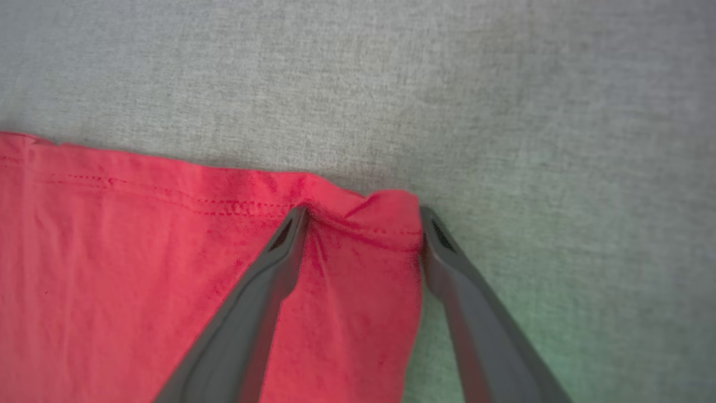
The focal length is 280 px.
Please report the distance between the lens and the surface at 573,82. In inches, please. Return JSON.
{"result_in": 3.2}
Is the distance from the camera to the surface at 504,324 smaller than the distance from the camera to the surface at 224,118? Return JSON.
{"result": true}
What distance separates the surface at 509,140 from the surface at 224,118, in inches? Return JSON.
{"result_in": 4.1}
Camera-to-surface at 225,120 range, in inches? Return JSON.
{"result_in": 4.2}
Would the surface at 367,201 be more than 6in from the camera in this shot? Return JSON.
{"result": false}
